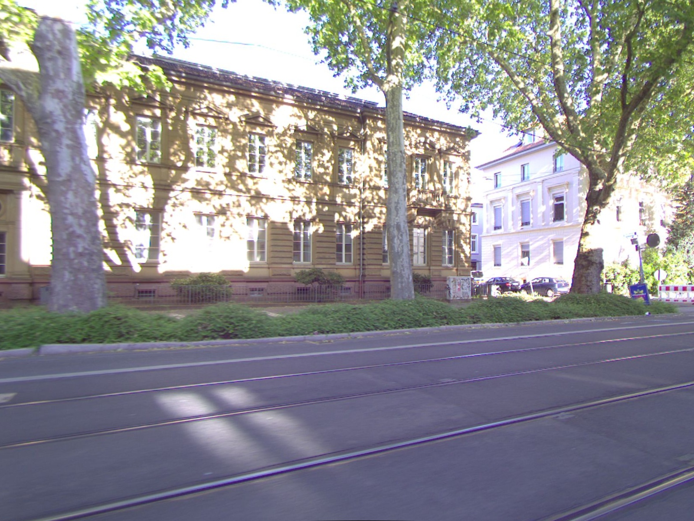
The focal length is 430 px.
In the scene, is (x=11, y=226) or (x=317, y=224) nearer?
(x=11, y=226)

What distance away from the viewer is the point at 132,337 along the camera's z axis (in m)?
9.06

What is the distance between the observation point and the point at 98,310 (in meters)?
9.06

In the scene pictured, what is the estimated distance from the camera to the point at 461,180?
27.4 meters

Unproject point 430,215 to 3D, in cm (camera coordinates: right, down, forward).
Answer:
(518, -266, 2625)

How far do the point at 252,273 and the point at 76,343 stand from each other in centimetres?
1359

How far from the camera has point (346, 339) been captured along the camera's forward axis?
9.97 m

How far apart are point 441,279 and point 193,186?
15154 mm

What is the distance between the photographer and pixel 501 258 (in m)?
41.4

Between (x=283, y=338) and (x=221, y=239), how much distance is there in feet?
40.1

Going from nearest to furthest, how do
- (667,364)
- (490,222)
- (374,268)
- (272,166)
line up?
1. (667,364)
2. (272,166)
3. (374,268)
4. (490,222)

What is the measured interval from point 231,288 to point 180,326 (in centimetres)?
1180

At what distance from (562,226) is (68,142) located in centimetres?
3491

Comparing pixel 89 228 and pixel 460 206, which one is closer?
pixel 89 228

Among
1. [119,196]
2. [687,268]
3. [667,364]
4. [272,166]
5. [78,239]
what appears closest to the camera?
[667,364]

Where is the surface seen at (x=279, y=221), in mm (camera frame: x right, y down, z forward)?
(-3498, -1960, 22511)

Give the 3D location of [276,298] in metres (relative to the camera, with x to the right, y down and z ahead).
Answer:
(-3.06, 1.60, 18.85)

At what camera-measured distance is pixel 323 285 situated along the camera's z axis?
23.4 meters

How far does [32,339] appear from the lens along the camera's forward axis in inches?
325

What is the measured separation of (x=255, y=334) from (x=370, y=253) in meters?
14.8

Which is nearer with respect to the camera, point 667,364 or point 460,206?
point 667,364

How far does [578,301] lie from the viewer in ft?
54.2

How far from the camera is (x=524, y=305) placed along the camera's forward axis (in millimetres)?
14335
